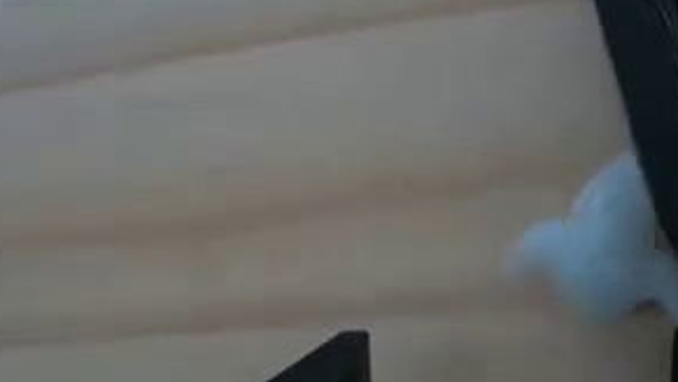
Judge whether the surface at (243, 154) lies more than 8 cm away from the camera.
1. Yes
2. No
1
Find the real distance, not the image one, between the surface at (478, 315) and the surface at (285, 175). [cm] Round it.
5 cm
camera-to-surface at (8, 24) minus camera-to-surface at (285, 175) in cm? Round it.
5 cm
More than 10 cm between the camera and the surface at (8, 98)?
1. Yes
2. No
1
